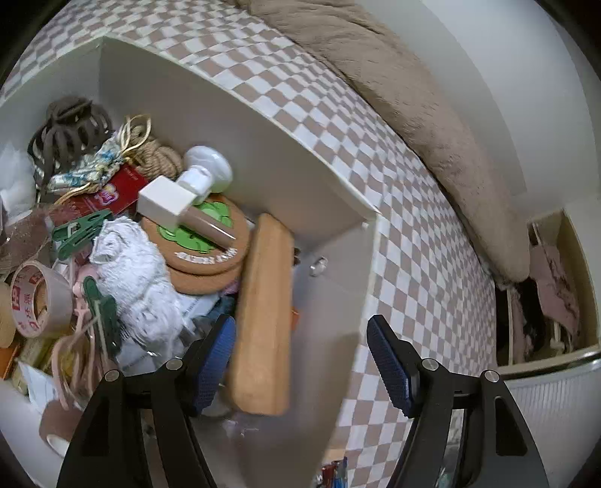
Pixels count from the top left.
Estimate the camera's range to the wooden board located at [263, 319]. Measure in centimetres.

Approximately 15.9 centimeters

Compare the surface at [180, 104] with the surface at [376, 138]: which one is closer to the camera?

The surface at [180, 104]

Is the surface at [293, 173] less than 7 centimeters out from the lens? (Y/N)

N

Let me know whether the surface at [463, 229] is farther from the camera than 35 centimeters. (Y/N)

Y

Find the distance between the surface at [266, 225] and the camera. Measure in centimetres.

Approximately 20.8 centimeters

